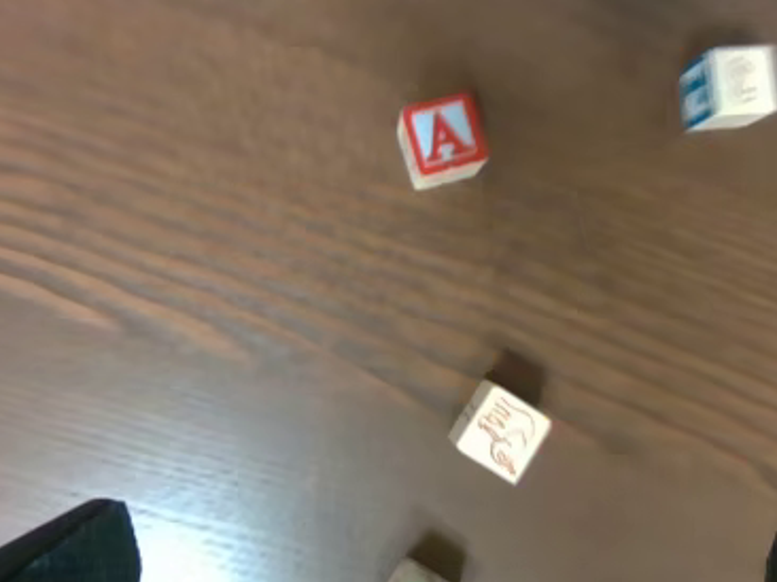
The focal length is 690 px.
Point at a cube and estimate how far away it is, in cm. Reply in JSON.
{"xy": [444, 145], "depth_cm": 28.4}
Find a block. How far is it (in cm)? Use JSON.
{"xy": [731, 79], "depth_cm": 30.3}
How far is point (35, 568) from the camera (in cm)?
7.4
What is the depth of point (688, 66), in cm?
33.3
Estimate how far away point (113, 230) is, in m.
0.297
